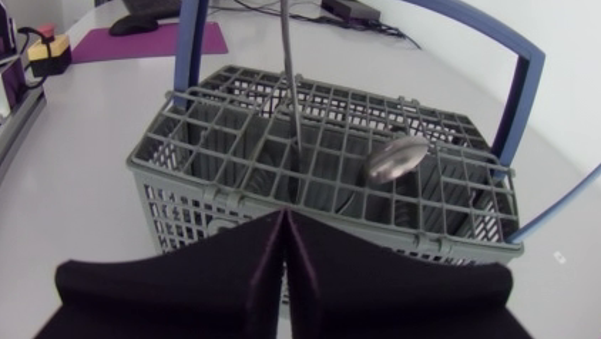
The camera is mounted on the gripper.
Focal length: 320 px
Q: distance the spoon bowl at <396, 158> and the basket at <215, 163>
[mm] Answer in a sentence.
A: Measured point to point, the spoon bowl at <396, 158> and the basket at <215, 163> are 90 millimetres apart.
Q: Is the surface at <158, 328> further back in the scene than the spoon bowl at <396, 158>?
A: Nope.
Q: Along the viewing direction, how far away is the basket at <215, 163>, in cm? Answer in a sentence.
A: The basket at <215, 163> is at a depth of 16.2 centimetres.
